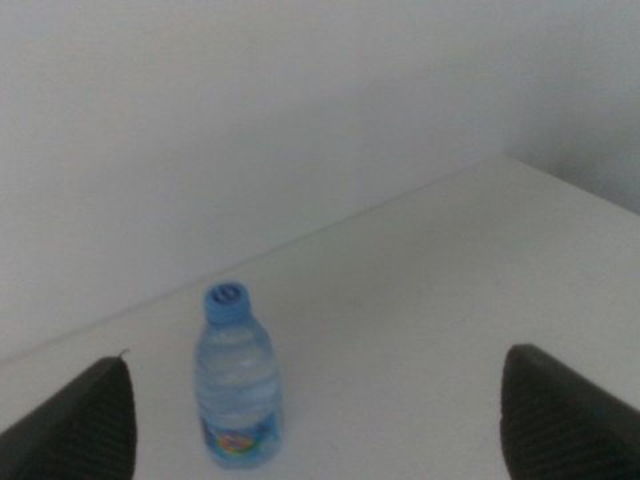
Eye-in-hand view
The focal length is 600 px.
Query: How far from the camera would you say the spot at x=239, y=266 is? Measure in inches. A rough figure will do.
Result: 27
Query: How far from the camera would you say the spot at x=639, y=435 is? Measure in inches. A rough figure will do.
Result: 3
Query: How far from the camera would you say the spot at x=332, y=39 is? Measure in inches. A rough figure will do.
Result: 25
